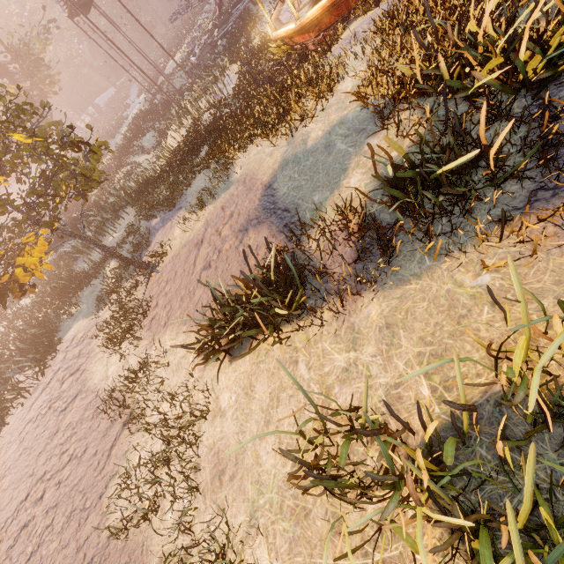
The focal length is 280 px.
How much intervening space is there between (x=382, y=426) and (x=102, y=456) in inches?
252

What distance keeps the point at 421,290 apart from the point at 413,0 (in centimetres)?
714

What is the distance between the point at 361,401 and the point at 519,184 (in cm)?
353

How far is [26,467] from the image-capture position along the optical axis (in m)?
7.31

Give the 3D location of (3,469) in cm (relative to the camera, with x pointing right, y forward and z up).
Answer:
(-764, 775, -515)

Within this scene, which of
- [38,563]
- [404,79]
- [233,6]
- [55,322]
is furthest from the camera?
[233,6]

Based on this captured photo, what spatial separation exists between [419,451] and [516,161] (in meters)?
3.95

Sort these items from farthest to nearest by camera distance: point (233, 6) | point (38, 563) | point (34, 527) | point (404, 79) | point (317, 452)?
1. point (233, 6)
2. point (34, 527)
3. point (38, 563)
4. point (404, 79)
5. point (317, 452)

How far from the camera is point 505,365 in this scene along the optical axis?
233 cm

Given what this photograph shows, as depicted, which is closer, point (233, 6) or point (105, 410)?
point (105, 410)

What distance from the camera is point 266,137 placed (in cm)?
897

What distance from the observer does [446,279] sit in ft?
12.3

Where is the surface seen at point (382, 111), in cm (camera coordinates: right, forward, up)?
(196, 548, 331)

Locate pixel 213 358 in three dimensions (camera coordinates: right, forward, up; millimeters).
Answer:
(-1309, 5406, -1461)

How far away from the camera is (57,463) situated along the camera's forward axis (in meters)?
6.89

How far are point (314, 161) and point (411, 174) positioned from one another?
10.4ft

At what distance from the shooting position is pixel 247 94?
653 inches

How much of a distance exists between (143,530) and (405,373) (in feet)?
16.7

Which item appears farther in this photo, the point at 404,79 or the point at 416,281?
the point at 404,79

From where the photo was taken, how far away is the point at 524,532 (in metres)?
2.27

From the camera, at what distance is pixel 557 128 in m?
3.69

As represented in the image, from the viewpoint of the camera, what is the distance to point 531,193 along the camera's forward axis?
10.7 feet

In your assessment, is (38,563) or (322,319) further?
(38,563)
